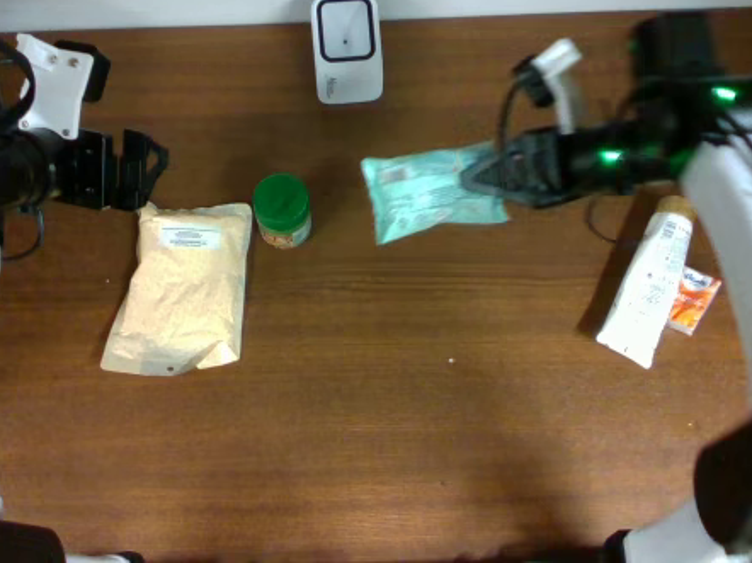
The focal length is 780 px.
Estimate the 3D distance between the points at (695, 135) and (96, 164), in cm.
45.2
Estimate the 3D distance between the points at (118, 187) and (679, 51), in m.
0.460
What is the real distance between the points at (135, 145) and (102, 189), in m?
0.046
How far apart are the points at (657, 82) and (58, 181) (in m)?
0.478
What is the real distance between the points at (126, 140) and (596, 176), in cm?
38.9
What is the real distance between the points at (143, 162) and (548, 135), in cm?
33.3
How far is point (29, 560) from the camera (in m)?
0.437
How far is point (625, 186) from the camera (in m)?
0.638
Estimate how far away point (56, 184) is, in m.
0.617
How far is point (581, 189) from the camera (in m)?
0.652
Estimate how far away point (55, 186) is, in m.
0.616
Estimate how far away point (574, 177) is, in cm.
64.4
